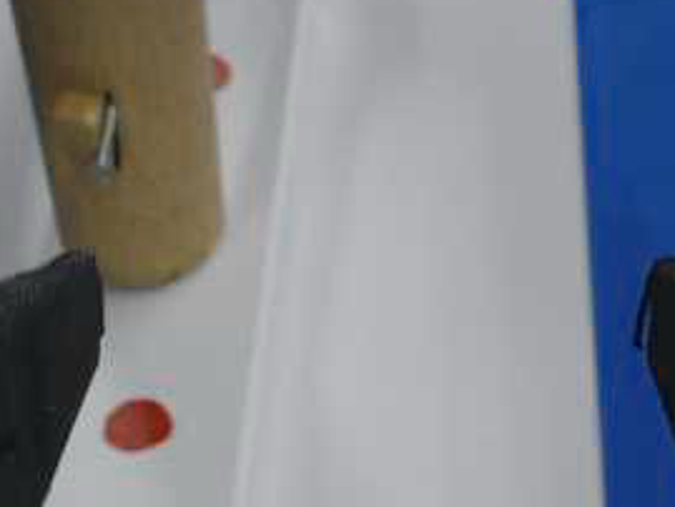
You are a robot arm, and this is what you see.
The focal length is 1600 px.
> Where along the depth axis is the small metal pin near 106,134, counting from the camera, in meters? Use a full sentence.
The estimated depth of the small metal pin near 106,134 from the camera is 0.354 meters.
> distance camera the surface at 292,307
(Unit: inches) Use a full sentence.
Seen from the camera, the surface at 292,307 lies at a depth of 16.7 inches.
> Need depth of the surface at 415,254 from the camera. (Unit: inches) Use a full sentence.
From the viewpoint of this photo, the surface at 415,254 is 17.0 inches away.
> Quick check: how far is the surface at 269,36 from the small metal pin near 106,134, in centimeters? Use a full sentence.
The small metal pin near 106,134 lies at a distance from the surface at 269,36 of about 12.4 centimeters.
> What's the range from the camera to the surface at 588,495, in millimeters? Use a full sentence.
The estimated depth of the surface at 588,495 from the camera is 377 millimeters.
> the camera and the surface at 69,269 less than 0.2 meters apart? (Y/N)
Y
